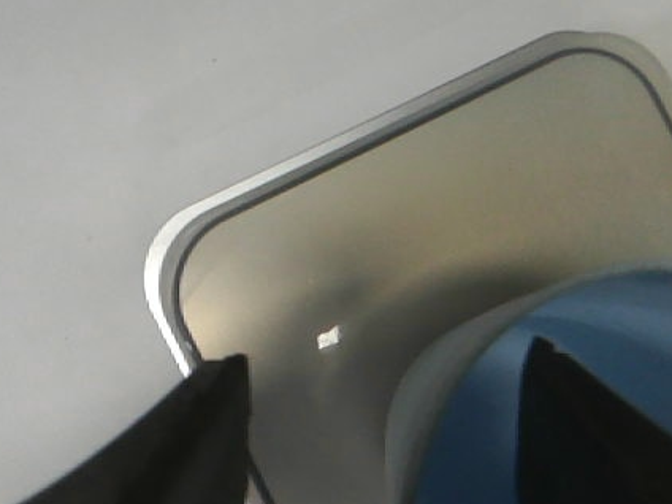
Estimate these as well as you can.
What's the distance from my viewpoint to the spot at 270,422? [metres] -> 0.185 metres
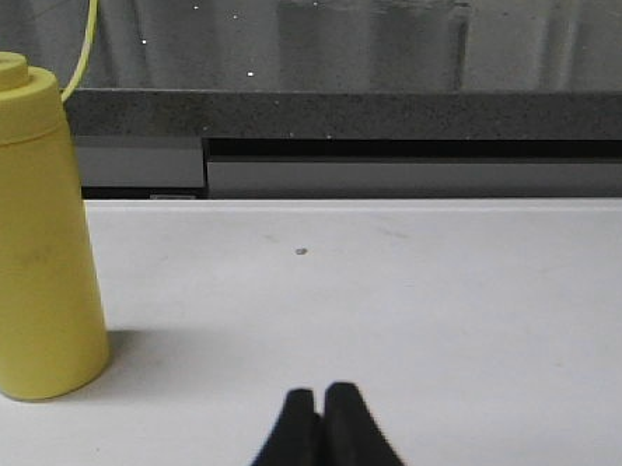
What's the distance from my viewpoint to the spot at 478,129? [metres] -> 0.554 metres
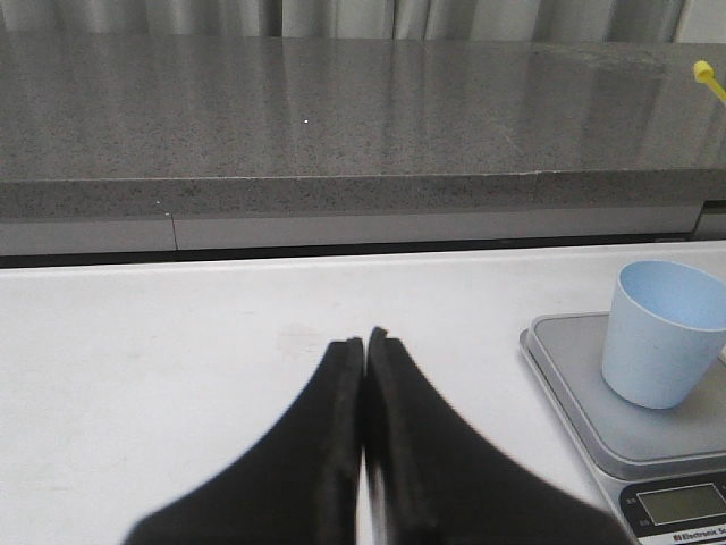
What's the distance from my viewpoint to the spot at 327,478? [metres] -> 0.069 metres
